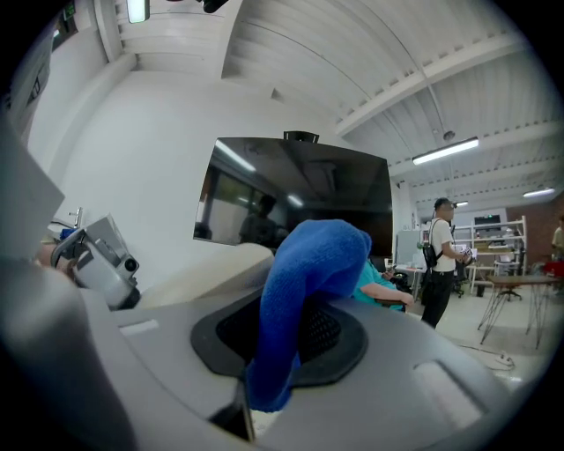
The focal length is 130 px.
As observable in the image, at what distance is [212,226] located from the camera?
2.300ft

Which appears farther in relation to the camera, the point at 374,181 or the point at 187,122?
the point at 187,122

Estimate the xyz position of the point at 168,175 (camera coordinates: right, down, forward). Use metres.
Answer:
(-1.011, -0.408, 0.929)

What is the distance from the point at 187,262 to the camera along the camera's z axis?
0.937 metres

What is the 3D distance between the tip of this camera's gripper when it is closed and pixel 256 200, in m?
0.654

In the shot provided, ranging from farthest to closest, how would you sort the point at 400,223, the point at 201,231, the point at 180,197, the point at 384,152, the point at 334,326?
the point at 400,223
the point at 384,152
the point at 180,197
the point at 201,231
the point at 334,326

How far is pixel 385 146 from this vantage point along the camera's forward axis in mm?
1905

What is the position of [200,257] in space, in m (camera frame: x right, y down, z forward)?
(-0.689, 0.303, 0.988)

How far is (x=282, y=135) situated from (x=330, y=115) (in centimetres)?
96.3

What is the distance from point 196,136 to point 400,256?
3.858 meters

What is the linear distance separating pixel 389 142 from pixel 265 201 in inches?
103.25

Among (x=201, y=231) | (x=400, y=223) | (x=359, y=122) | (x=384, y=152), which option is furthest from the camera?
(x=400, y=223)

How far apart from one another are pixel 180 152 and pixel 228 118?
2.066 feet

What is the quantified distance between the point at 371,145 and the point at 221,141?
2542 mm

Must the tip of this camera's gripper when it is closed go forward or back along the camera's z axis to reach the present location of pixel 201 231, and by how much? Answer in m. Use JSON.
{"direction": "forward", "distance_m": 0.590}

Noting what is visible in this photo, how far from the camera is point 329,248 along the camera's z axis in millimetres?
78

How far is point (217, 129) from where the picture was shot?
43.89 inches

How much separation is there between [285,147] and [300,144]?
10.2 centimetres

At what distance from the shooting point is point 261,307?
0.263ft

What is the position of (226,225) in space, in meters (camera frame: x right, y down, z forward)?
(-0.315, 0.019, 0.704)

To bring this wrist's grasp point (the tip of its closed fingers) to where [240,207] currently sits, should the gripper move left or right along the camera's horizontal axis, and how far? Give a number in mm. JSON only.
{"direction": "left", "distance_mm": 230}

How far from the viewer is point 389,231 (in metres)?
0.704

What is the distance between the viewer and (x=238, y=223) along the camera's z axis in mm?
706

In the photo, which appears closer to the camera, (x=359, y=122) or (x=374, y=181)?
(x=374, y=181)

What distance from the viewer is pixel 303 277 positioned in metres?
0.075

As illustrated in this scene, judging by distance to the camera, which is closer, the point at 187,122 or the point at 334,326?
the point at 334,326

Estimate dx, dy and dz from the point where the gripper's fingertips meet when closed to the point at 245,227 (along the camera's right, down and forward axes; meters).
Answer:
(-0.196, -0.020, 0.598)
